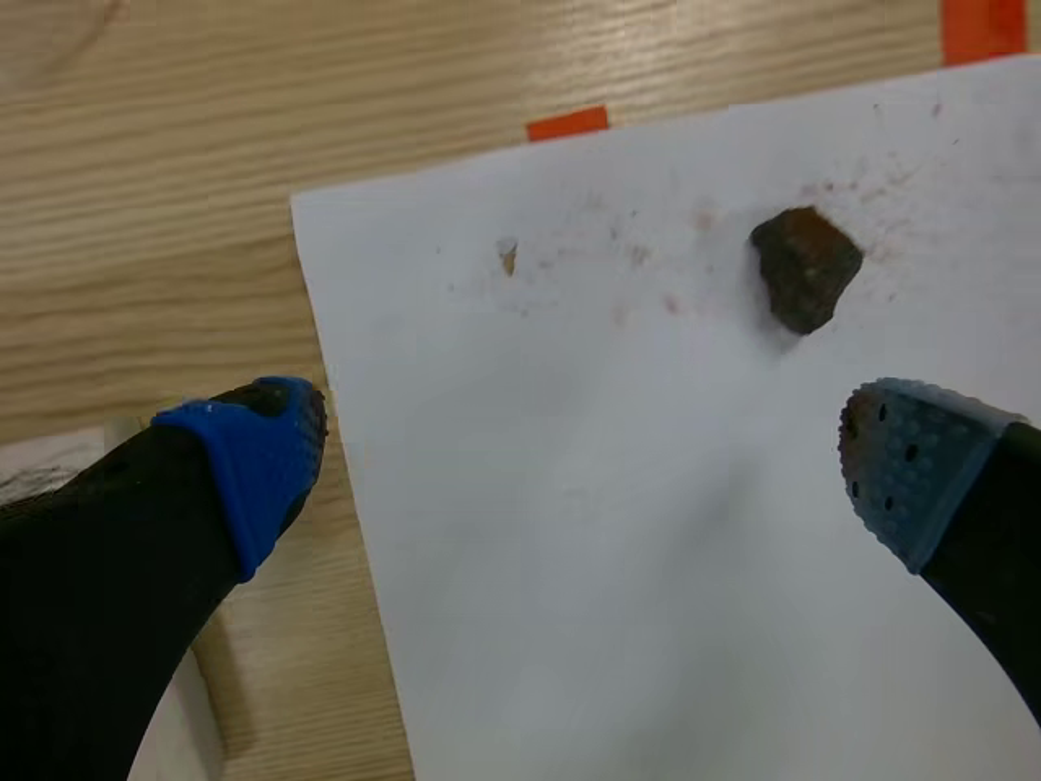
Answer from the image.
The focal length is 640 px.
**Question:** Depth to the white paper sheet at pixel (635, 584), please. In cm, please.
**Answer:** Somewhere near 17.2 cm.

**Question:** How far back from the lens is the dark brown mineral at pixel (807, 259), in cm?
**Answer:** Somewhere near 14.3 cm.

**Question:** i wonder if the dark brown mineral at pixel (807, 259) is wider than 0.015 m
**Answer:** Yes.

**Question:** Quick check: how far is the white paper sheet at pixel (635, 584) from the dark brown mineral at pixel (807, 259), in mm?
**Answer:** Around 93 mm.

